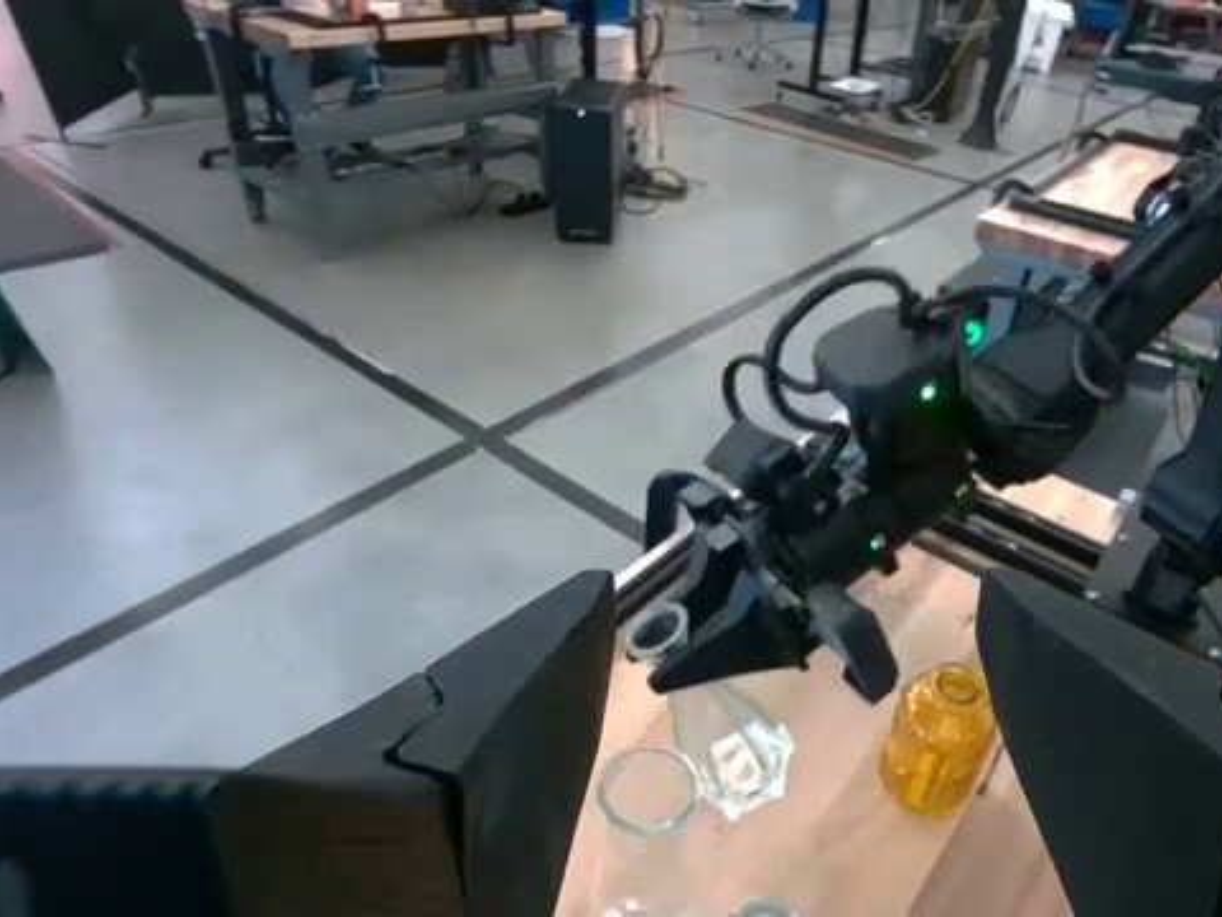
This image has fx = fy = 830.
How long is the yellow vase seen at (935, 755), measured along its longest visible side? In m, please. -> I'd guess 0.10 meters.
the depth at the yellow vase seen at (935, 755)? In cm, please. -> Around 50 centimeters.
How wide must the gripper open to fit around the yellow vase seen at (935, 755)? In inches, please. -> Approximately 2 inches.
